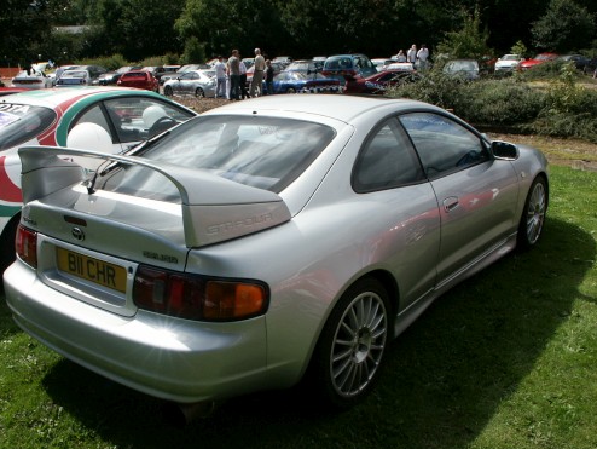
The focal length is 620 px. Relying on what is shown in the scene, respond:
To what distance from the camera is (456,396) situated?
322cm

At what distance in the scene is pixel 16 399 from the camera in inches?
124

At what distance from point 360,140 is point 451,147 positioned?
108 cm

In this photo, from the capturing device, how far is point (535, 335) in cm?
383

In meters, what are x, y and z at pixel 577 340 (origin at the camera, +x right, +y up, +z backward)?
(1.67, -0.70, -3.76)

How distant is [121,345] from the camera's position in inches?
100

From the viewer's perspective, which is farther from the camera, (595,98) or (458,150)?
(595,98)

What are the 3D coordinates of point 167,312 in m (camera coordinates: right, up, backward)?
(-0.54, -0.36, -2.52)

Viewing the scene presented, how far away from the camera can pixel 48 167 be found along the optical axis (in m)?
3.20

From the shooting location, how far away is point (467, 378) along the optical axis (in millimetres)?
3390

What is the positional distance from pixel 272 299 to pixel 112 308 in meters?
0.72

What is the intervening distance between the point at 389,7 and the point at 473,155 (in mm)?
60084

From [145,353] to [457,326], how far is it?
2214 millimetres

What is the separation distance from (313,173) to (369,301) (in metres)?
0.70

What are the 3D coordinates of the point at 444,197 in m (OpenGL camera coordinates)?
(0.87, 0.16, -3.74)

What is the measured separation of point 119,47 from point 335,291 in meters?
76.3

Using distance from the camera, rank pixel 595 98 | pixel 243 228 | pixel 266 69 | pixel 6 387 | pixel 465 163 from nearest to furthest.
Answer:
pixel 243 228
pixel 6 387
pixel 465 163
pixel 595 98
pixel 266 69

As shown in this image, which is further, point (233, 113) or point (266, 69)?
point (266, 69)

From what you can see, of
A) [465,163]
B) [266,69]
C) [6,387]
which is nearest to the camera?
[6,387]

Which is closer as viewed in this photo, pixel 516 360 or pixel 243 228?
pixel 243 228

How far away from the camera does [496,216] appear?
14.4 ft

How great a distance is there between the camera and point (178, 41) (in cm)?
7305

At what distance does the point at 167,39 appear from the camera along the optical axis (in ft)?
242
